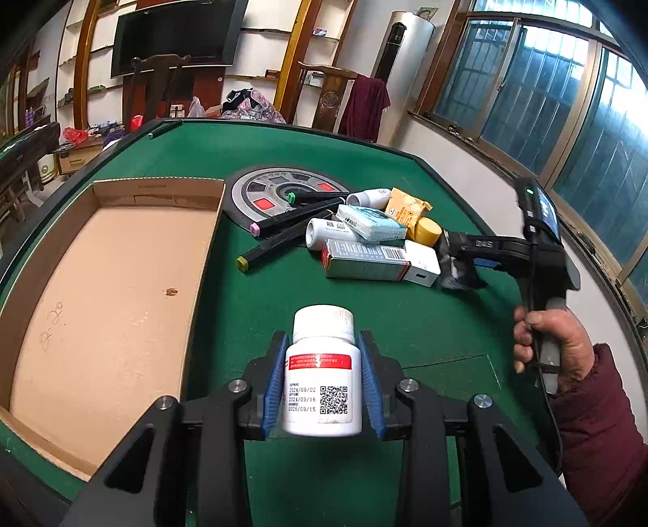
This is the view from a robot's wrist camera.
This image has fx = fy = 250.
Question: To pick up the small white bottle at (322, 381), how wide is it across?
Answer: I'd estimate 30 mm.

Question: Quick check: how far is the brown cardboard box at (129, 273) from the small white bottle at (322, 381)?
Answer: approx 207 mm

